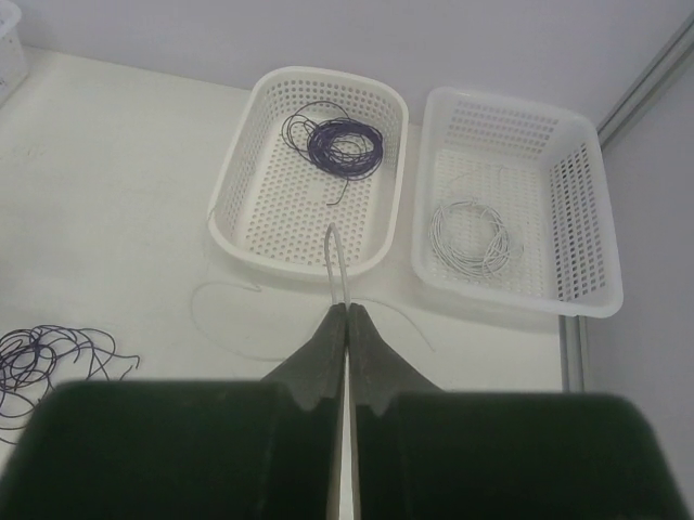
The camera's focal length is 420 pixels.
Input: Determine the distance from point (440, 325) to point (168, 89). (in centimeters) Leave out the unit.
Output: 61.4
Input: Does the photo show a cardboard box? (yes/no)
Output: No
